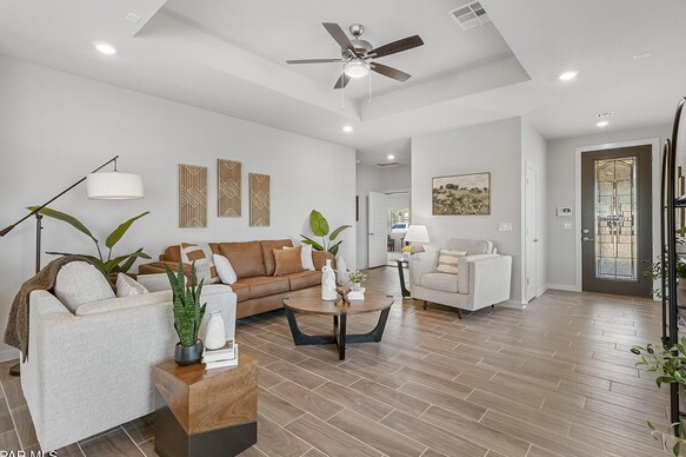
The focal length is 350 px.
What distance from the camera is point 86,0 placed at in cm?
244

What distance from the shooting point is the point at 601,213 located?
18.9ft

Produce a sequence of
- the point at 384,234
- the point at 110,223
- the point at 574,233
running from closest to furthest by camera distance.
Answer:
the point at 110,223 → the point at 574,233 → the point at 384,234

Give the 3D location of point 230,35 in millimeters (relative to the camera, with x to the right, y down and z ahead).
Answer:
(-1089, -1865, 3415)

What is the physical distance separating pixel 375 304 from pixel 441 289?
162 cm

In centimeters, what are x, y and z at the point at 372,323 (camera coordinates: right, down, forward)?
(36, 113, 416)

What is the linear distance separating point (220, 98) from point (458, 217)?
3.79 meters

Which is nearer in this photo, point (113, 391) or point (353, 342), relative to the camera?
point (113, 391)

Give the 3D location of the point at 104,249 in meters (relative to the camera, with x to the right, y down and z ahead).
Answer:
(-2.59, 0.22, 3.88)

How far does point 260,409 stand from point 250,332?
164 centimetres

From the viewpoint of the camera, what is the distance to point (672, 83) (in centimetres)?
364

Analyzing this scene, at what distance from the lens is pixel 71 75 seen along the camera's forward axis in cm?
365

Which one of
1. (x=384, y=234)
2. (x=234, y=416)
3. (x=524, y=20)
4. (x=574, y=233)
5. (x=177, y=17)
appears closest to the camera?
(x=234, y=416)

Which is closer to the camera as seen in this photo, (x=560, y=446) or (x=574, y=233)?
(x=560, y=446)

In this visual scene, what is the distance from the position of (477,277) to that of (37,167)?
4786 mm

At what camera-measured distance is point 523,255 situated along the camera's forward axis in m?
4.85

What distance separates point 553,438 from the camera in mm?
1975

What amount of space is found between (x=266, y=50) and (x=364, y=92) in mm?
1581

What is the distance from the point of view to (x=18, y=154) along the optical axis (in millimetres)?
3354

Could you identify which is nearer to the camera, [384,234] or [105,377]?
[105,377]

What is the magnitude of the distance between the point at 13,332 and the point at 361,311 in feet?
7.81

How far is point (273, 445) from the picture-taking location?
1.96 m

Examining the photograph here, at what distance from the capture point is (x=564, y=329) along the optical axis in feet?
12.8
